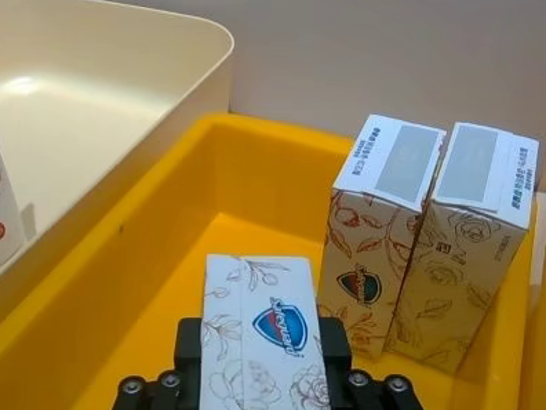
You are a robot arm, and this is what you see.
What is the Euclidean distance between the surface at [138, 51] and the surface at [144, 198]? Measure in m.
Roughly 0.230 metres
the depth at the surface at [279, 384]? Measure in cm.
Roughly 14.7 centimetres
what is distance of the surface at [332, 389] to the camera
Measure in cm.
Roughly 15.1 centimetres
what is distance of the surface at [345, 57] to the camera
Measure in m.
Roughly 0.392 metres
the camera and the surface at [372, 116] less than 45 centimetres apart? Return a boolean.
True
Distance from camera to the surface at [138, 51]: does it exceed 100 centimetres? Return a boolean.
False
